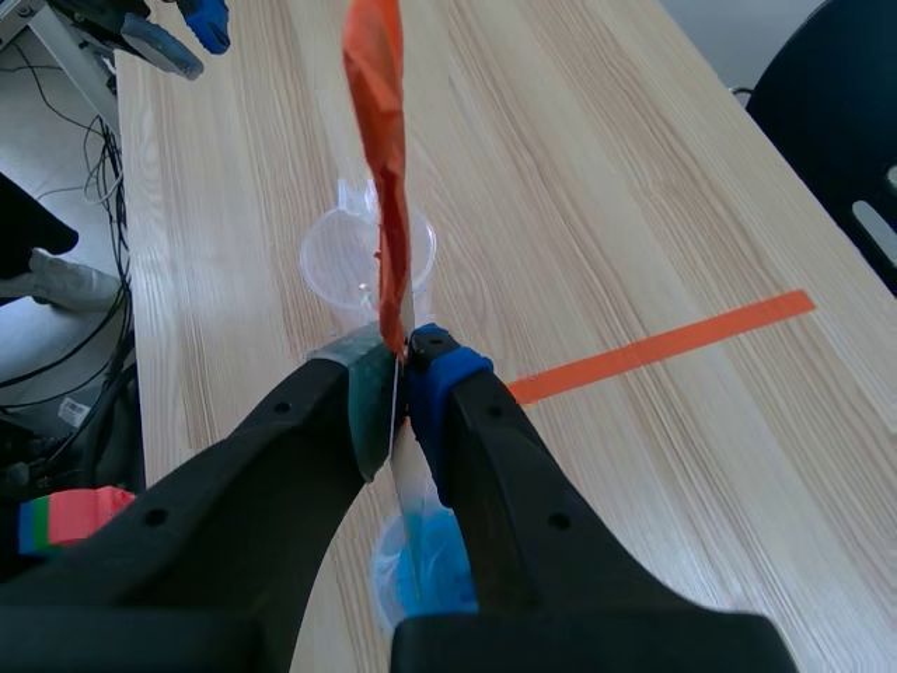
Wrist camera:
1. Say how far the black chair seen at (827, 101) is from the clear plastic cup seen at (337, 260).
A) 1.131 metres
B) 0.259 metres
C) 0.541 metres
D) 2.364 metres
C) 0.541 metres
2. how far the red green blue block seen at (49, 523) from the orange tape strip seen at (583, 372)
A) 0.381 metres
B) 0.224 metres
A) 0.381 metres
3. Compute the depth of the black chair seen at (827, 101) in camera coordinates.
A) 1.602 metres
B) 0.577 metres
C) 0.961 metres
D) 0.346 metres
B) 0.577 metres
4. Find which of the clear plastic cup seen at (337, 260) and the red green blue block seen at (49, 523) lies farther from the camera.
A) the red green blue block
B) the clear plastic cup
B) the clear plastic cup
